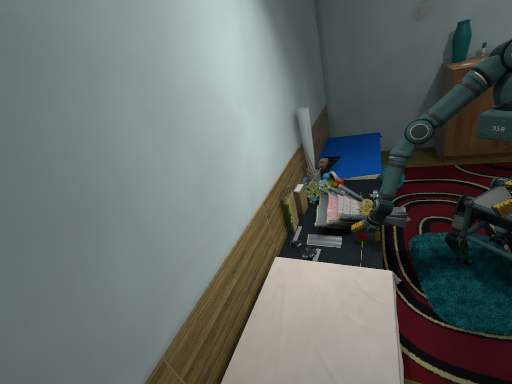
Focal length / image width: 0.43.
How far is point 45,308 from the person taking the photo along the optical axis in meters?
0.398

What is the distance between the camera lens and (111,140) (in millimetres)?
501

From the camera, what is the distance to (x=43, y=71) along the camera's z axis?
1.313 feet

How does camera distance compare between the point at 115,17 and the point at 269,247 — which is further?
the point at 269,247

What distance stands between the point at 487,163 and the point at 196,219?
2507 mm

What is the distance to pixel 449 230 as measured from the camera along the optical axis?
4.896 feet

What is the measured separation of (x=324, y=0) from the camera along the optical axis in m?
2.180

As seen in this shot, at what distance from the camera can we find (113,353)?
498 mm

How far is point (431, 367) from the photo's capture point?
94.2 centimetres

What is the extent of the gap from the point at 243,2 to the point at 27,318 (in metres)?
1.249

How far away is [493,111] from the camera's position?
0.861 meters

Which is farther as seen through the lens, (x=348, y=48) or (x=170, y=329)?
(x=348, y=48)

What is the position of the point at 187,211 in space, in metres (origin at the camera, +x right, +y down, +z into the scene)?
(-0.204, 0.058, 0.698)

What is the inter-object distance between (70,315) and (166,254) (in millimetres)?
229

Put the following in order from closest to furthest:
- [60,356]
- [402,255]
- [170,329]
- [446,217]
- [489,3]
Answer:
1. [60,356]
2. [170,329]
3. [402,255]
4. [446,217]
5. [489,3]

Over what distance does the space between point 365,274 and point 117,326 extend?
0.839 m

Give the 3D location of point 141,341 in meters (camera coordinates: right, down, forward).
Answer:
(-0.273, 0.356, 0.557)

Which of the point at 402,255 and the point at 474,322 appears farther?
the point at 402,255

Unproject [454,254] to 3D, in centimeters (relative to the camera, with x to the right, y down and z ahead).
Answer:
(108.7, 34.2, 128.1)

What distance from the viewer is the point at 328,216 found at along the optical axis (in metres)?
1.305

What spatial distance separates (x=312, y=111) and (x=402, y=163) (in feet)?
4.128

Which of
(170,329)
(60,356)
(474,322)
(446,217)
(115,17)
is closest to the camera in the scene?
(60,356)

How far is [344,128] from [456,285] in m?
1.980
